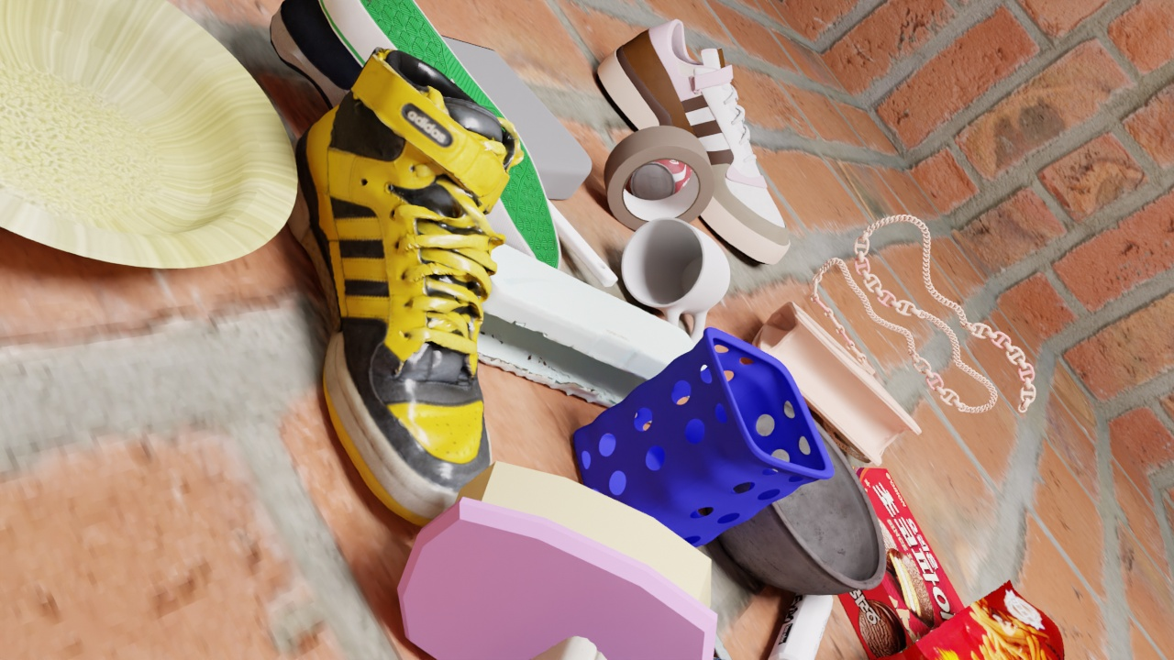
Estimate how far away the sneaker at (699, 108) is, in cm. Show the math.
Edges: (625, 43), (787, 251)
Physical span parallel to the image plane ≈ 28.8 cm
Span in the image = √((787 − 625)² + (251 − 43)²) = 264 px
Focal length ≈ 840 px
Distance from the camera = focal length × physical span / span in the image = 840 × 28.8 / 264 = 91.6 cm
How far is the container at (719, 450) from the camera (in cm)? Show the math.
Edges: (583, 485), (790, 373)
Physical span parallel to the image plane ≈ 13.6 cm
Span in the image = √((790 − 583)² + (485 − 373)²) = 235 px
Distance from the camera = focal length × physical span / span in the image = 840 × 13.6 / 235 = 48.6 cm
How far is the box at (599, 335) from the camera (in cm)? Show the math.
Edges: (493, 254), (693, 347)
Physical span parallel to the image plane ≈ 14.2 cm
Span in the image = √((693 − 493)² + (347 − 254)²) = 221 px
Distance from the camera = focal length × physical span / span in the image = 840 × 14.2 / 221 = 54.0 cm
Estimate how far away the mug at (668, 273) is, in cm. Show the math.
Edges: (631, 237), (720, 302)
Physical span parallel to the image plane ≈ 9.0 cm
Span in the image = √((720 − 631)² + (302 − 237)²) = 110 px
Distance from the camera = focal length × physical span / span in the image = 840 × 9.0 / 110 = 68.7 cm
